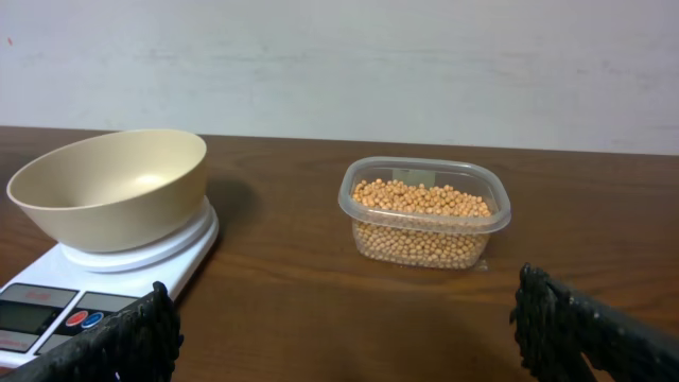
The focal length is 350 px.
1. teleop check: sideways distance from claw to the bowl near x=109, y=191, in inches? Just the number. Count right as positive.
-10.2
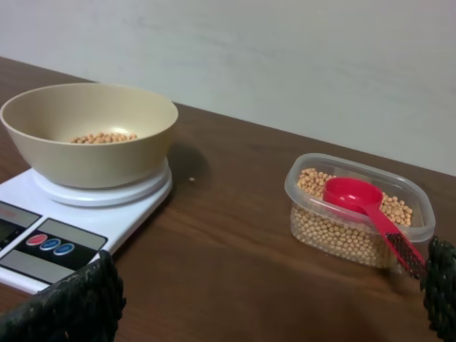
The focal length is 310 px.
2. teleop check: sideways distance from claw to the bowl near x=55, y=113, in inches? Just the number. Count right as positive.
-9.8
